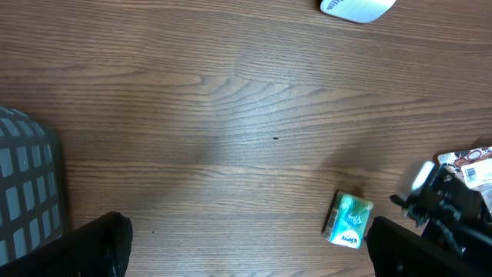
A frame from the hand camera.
### Say whether the arm needs to shift left or right to align with the grey gridded bin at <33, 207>.
left

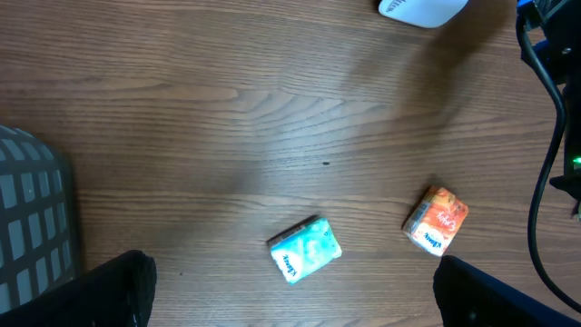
### Say whether the arm needs to shift left or right to align with the teal packet at <305, 248>.
right

